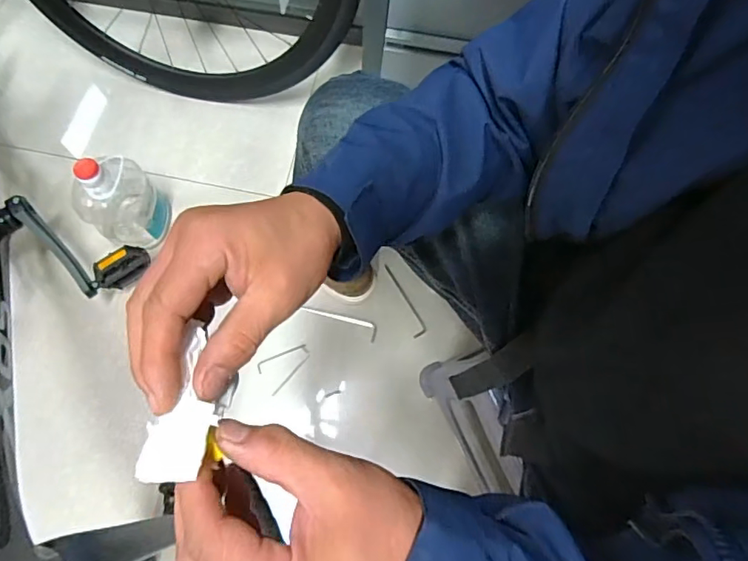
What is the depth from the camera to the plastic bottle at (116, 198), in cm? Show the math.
Edge pixels: (72, 203), (171, 203)
Real size across the view ≈ 17.2 cm
Size in pixels = 171 - 72 = 99 px
Focal length ≈ 520 px
Depth = focal length * real size / size in pixels = 520 * 17.2 / 99 = 90.3 cm
